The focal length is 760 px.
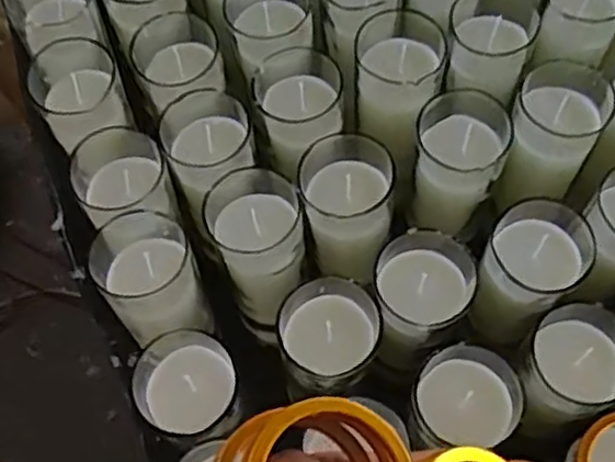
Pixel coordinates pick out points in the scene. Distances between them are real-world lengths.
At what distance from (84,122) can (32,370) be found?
1.170 m

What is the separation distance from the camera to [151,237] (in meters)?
0.581

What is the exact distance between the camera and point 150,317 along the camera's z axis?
0.558m

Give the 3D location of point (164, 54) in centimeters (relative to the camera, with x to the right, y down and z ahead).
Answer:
(-11.9, -14.7, 65.1)

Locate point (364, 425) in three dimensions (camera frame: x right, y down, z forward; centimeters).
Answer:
(2.4, 8.0, 31.2)

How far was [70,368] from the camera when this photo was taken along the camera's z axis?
1.587 metres

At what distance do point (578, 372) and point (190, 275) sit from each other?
0.284 m

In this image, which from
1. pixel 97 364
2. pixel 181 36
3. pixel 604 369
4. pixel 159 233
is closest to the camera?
pixel 604 369

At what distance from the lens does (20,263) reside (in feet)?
5.436

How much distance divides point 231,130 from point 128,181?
0.090m

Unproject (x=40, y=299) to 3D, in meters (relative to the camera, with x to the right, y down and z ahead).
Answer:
(-0.574, 0.146, 1.637)

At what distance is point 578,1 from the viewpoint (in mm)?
633

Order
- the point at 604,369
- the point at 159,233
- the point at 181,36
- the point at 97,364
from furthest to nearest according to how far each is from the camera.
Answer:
the point at 97,364, the point at 181,36, the point at 159,233, the point at 604,369

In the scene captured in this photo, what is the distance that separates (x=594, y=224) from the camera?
1.798 feet

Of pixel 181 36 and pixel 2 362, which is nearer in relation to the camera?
pixel 181 36

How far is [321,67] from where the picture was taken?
632 mm

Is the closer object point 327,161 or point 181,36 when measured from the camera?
point 327,161

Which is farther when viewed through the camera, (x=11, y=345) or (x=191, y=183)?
(x=11, y=345)

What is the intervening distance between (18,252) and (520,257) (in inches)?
53.55

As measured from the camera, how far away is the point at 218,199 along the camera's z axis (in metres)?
0.582

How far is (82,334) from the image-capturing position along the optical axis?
158.5 cm

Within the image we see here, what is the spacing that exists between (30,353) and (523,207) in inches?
52.59

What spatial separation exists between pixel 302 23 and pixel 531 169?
8.39 inches
